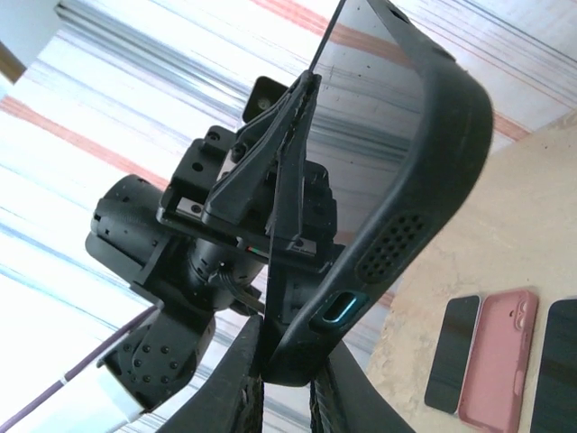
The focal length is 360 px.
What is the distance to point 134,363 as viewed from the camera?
27.6cm

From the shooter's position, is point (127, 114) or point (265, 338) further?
point (127, 114)

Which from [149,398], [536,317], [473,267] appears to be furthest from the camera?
[473,267]

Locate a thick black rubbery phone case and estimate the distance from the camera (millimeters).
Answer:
(433, 181), 45 millimeters

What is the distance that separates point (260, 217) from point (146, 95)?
2.434 feet

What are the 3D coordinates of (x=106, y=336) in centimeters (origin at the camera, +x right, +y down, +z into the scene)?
(-35.5, 24.0, 69.6)

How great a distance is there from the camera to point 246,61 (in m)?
0.71

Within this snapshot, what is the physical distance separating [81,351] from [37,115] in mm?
509

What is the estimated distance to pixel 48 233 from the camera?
72.1 cm

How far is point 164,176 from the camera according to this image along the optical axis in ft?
2.55

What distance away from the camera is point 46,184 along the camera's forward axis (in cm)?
74.0

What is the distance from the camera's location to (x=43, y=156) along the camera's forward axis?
75.2cm

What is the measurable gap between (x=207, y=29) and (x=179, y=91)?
0.626 feet

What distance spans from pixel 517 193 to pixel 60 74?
0.93 meters

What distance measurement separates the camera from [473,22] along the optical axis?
42.4 centimetres

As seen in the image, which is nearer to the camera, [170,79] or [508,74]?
[508,74]

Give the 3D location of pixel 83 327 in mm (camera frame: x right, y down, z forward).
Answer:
(-400, 222, 694)

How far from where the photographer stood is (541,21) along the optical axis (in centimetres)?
38.9
